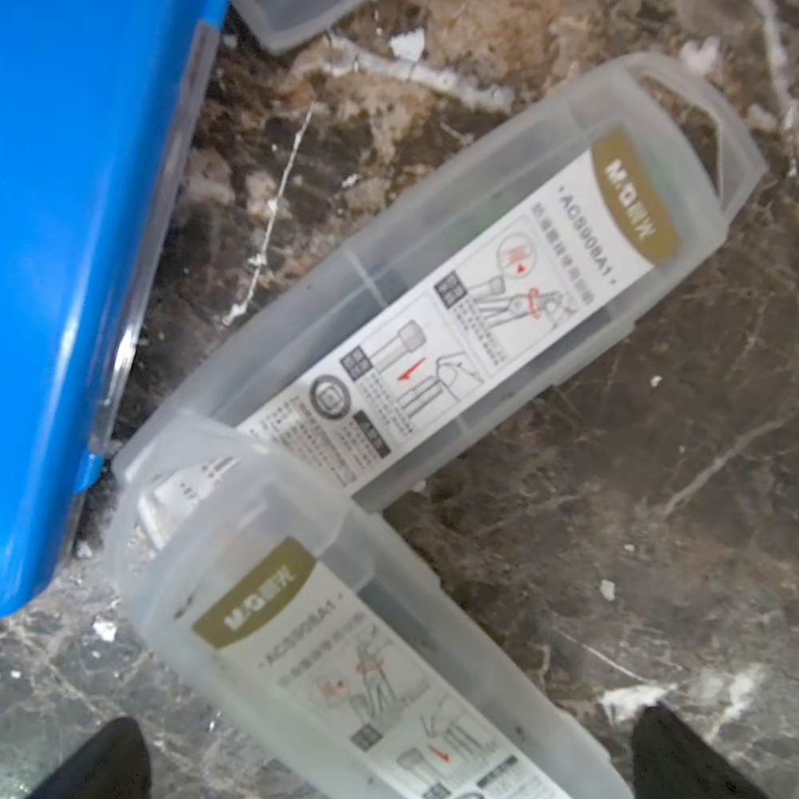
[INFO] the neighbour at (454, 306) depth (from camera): 10.3 centimetres
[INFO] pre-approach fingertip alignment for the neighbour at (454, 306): 1.2 centimetres to the right / 6.2 centimetres up
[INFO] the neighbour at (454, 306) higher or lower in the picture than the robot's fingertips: higher
